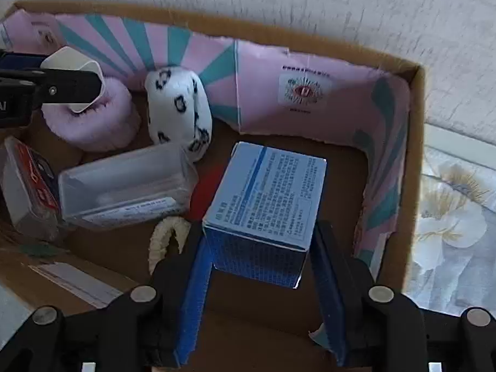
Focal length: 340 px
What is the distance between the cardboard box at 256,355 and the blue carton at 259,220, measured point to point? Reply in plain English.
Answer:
Best guess: 8.0 centimeters.
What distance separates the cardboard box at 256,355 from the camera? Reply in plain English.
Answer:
Roughly 13.4 centimeters from the viewpoint.
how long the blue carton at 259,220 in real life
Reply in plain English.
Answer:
Looks like 4.9 centimeters.
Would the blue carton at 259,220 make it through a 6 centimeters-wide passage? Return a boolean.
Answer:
True
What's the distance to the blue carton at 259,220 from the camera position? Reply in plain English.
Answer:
It's roughly 10.5 centimeters from the lens.
